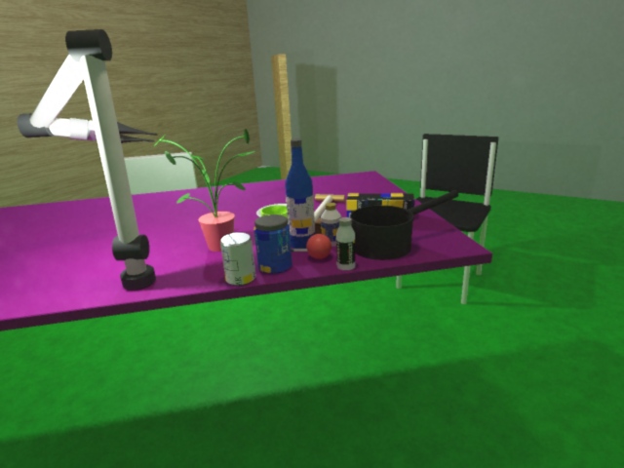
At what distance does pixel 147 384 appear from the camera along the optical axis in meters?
1.837

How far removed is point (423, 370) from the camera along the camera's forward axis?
1827 millimetres

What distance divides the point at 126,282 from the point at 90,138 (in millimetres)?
443

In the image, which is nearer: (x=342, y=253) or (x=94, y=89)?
(x=94, y=89)

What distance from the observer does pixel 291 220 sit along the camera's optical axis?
3.785ft

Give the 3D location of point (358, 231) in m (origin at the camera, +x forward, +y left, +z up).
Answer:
(1.090, -0.122, 0.006)

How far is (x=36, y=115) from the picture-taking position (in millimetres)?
1015

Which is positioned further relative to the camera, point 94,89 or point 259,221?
point 259,221

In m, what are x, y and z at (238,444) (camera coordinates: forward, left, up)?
(1.523, 0.270, -0.772)

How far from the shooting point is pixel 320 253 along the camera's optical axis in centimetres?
107.6

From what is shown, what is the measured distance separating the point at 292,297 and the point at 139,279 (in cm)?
151.2

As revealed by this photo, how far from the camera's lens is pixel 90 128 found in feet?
3.605

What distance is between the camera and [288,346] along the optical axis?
6.669 ft

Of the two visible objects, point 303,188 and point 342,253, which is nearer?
point 342,253

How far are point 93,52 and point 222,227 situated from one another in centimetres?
51.1

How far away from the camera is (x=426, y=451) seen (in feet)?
4.767

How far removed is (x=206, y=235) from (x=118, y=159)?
33.2 centimetres
